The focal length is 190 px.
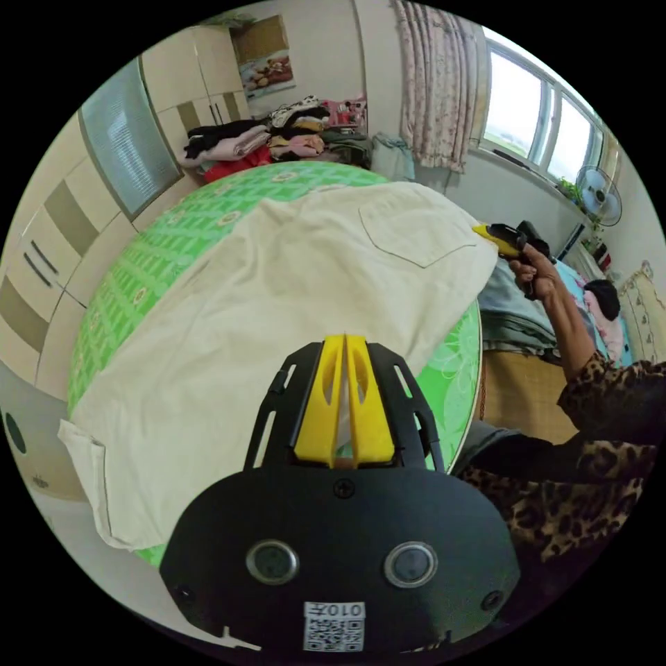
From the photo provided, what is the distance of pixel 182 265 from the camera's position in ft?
1.130

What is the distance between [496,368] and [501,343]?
9.6cm

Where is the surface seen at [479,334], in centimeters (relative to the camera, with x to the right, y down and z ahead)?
(20.7, -0.9, 23.6)

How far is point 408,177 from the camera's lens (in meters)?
1.190

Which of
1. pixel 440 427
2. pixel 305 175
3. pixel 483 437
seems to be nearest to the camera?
pixel 440 427

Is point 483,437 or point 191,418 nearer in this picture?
point 191,418

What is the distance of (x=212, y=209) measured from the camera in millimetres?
457

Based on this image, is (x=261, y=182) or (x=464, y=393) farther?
(x=261, y=182)

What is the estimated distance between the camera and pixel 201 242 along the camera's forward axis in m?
0.373

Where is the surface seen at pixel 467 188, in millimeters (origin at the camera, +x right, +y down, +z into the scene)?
(1347, -1536, 1325)

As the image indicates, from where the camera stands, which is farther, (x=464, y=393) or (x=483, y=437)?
(x=483, y=437)

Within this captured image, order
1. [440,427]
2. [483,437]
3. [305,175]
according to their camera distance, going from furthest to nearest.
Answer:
[305,175] → [483,437] → [440,427]

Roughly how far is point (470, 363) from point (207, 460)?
35.0cm

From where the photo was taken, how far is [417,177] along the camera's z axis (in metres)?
1.429

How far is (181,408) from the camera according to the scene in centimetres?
19.8

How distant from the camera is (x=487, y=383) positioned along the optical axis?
1.821ft

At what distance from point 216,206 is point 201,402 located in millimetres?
603

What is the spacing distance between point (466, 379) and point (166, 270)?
0.626 metres

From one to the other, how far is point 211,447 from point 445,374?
11.62 inches

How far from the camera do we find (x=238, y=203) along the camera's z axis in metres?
0.440

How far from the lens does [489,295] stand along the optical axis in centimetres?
52.2

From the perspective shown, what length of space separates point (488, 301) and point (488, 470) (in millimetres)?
505

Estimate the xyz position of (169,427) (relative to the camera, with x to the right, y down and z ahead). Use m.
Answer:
(-0.222, 0.117, 0.189)
